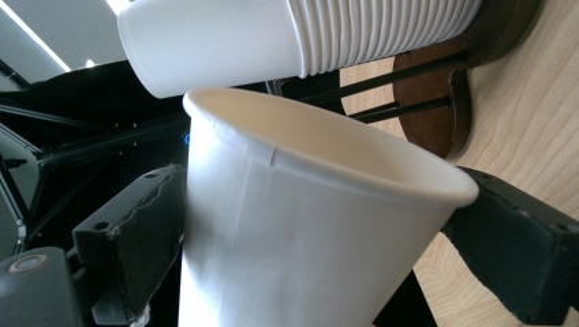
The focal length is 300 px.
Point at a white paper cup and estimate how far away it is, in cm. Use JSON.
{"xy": [322, 200], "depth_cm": 5.1}
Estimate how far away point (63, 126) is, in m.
1.437
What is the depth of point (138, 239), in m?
0.066
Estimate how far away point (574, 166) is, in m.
0.139
